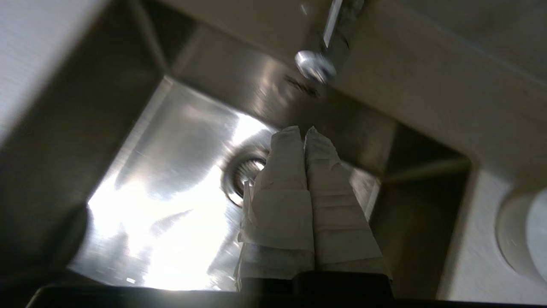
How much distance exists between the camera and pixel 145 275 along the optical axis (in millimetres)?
476

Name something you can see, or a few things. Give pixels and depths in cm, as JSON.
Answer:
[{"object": "drain strainer", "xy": [239, 179], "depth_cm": 53.2}]

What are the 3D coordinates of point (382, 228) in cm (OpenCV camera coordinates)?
(20.0, 13.9, 51.0)

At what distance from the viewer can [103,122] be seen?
436mm

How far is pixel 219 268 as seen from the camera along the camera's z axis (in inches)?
19.45

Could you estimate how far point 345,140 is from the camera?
485mm

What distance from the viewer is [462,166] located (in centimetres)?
39.8

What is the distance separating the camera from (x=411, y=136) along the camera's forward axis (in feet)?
1.317

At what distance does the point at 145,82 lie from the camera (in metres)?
0.498

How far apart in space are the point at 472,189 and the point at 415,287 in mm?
160

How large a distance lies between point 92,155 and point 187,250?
0.226 metres

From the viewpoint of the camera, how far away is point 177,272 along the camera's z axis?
48.3cm

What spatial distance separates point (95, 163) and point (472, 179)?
0.587 m

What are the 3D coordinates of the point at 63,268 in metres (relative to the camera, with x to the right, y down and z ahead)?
(-0.358, 0.195, 0.460)

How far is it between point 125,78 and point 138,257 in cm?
30.6
